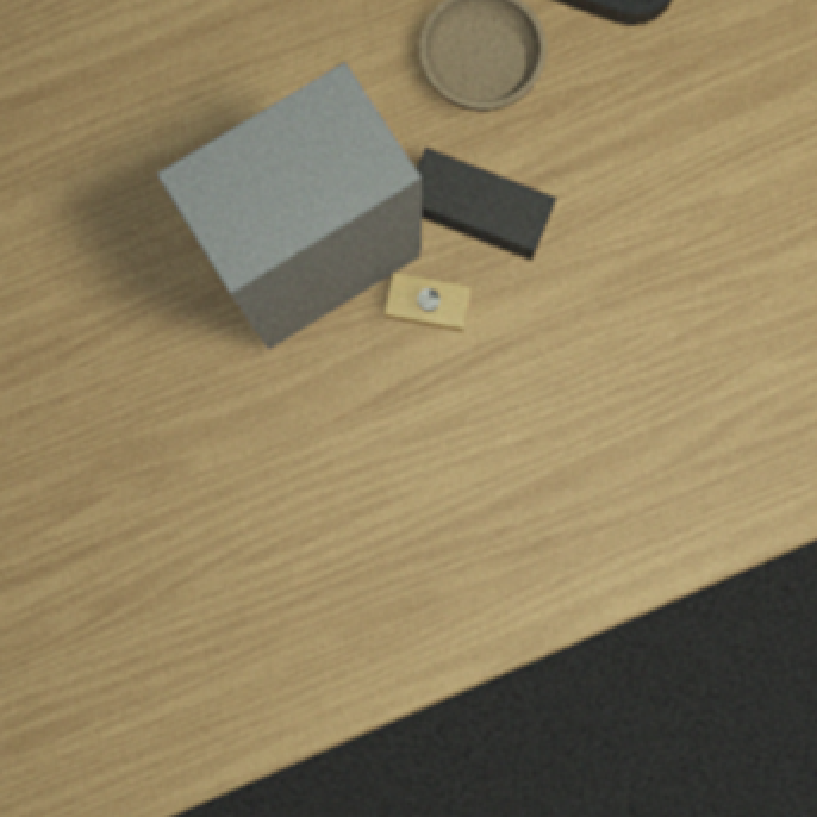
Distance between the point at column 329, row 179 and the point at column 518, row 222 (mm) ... 221
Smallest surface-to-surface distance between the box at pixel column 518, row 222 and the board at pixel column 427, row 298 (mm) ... 40
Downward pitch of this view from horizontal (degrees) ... 83
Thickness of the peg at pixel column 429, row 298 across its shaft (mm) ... 17
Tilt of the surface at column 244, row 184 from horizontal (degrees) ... 0
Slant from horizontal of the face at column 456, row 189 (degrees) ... 0
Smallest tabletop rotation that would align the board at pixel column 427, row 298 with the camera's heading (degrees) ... 76
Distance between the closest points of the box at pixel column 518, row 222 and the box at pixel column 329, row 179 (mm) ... 8
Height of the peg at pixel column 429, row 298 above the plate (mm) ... 11
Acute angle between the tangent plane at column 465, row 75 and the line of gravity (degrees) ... 90
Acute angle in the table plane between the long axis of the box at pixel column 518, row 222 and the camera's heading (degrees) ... 64
